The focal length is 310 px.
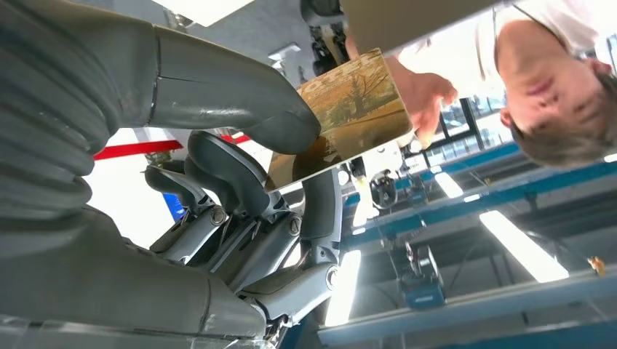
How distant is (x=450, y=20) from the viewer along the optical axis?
260 mm
